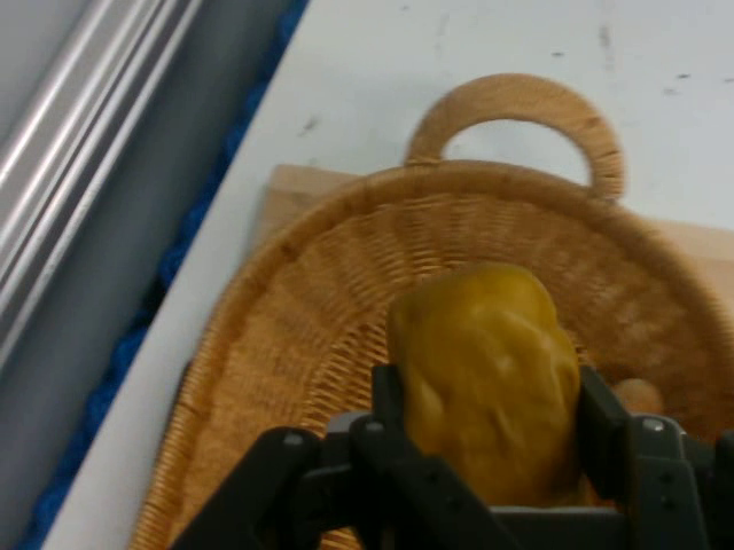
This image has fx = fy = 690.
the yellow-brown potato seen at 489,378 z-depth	6.2 inches
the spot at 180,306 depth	17.0 inches
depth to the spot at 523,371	6.2 inches
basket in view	yes
